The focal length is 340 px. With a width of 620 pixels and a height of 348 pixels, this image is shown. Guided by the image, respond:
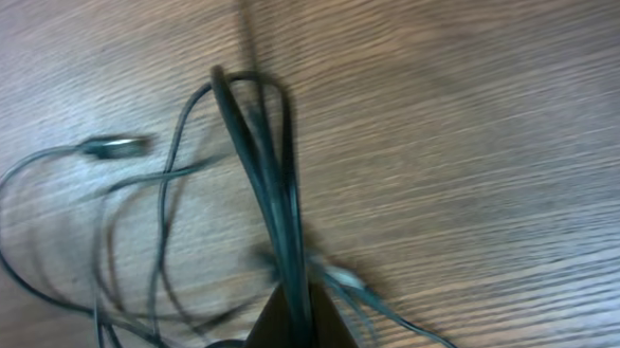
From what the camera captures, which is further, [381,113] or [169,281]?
[169,281]

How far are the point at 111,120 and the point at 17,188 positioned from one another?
7.9cm

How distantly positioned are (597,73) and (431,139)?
0.260 feet

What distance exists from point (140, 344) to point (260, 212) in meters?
0.116

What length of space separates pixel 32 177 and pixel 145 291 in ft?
0.322

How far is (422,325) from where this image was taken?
185 millimetres

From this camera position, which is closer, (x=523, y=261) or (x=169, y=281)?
(x=523, y=261)

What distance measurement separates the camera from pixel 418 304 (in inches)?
7.24

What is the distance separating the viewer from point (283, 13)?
0.572 feet

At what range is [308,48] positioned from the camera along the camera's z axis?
0.175m

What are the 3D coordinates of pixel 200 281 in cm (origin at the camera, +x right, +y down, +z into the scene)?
(-6.4, 6.3, 19.8)

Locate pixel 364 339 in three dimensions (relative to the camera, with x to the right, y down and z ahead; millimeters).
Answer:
(30, 91, 190)

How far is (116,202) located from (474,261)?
0.660 ft

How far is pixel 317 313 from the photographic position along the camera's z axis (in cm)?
7.2

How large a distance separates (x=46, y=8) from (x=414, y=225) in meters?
0.237

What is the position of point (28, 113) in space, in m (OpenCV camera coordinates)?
(-0.168, -0.036, 0.198)

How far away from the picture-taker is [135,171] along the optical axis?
195 millimetres

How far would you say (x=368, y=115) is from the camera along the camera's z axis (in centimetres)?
17.5

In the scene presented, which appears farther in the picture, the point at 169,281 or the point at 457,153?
the point at 169,281

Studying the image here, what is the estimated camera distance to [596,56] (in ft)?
0.525

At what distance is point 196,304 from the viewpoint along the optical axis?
0.200 metres
